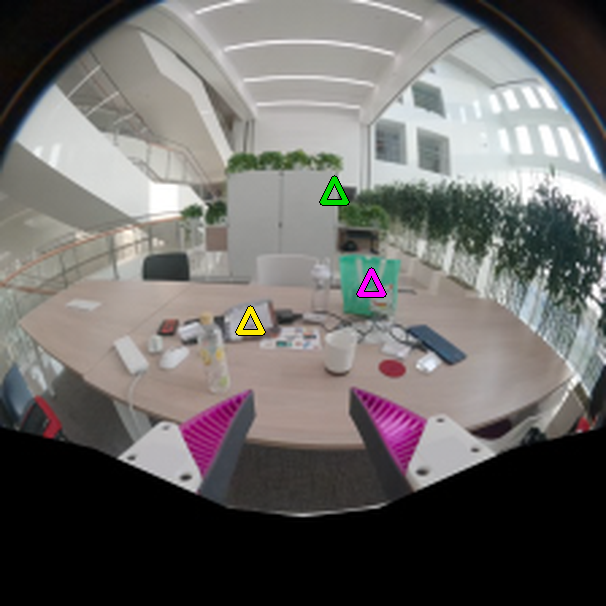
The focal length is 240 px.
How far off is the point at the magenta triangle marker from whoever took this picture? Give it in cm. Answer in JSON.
{"answer_cm": 97.7}
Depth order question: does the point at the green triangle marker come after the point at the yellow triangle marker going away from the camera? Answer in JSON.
{"answer": true}
